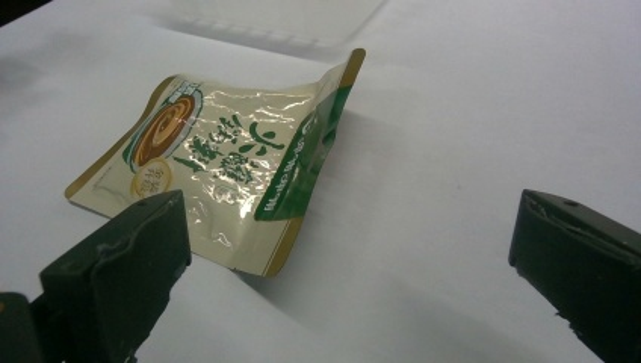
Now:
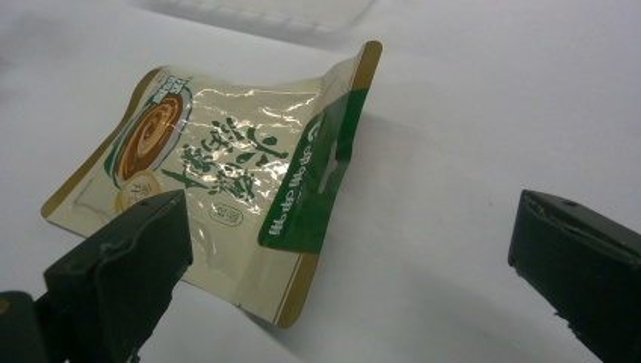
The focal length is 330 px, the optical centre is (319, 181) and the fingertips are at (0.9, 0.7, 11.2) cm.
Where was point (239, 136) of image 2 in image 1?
[242, 131]
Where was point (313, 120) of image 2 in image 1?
[308, 117]
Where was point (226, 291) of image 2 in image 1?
[224, 258]
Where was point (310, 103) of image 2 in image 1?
[306, 103]
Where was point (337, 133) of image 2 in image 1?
[325, 124]
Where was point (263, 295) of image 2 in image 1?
[256, 257]
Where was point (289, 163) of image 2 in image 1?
[284, 153]
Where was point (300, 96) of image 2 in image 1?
[296, 97]
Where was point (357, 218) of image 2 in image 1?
[340, 199]
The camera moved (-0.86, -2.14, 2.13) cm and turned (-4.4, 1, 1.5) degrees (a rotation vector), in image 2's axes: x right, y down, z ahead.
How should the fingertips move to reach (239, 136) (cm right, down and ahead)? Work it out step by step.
Same point in image 1: (242, 131)
Lens distortion: small
Corrected for the turn = (242, 131) rotated by (4.4, -1, -1.5) degrees = (233, 107)
Parallax in y = 107 − 136 = -29 px
Pixels from centre = 107 − 181 = -74 px
Depth = (focal length × move down − pixels from centre × move ahead) ÷ parallax = (330 × (-2.14) − (-74) × 2.13) ÷ (-29) = (-706.2 − (-157.62)) ÷ (-29) = -548.58 ÷ (-29) = 18.9 cm
Right of the camera = (x − centre x) × depth ÷ focal length = (239 − 319) × 18.9 ÷ 330 = -4.6 cm
Down from the camera = (y − centre y) × depth ÷ focal length = (136 − 181) × 18.9 ÷ 330 = -2.6 cm
Offset = (right, down, depth) − fingertips = (-4.6, -2.6, 18.9) − (0.9, 0.7, 11.2) = (-5.5, -3.3, 7.7) cm
Would the fingertips close on that exact spot? no
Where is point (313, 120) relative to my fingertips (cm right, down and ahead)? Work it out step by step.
Same point in image 1: (308, 117)
Lens distortion: small
Corrected for the turn = (308, 117) rotated by (4.4, -1, -1.5) degrees = (300, 91)
Parallax in y = 91 − 120 = -29 px
Pixels from centre = 91 − 181 = -90 px
Depth = (focal length × move down − pixels from centre × move ahead) ÷ parallax = (330 × (-2.14) − (-90) × 2.13) ÷ (-29) = (-706.2 − (-191.7)) ÷ (-29) = -514.5 ÷ (-29) = 17.7 cm
Right of the camera = (x − centre x) × depth ÷ focal length = (313 − 319) × 17.7 ÷ 330 = -0.3 cm
Down from the camera = (y − centre y) × depth ÷ focal length = (120 − 181) × 17.7 ÷ 330 = -3.3 cm
Offset = (right, down, depth) − fingertips = (-0.3, -3.3, 17.7) − (0.9, 0.7, 11.2) = (-1.2, -4.0, 6.5) cm
Would the fingertips close on that exact spot? no
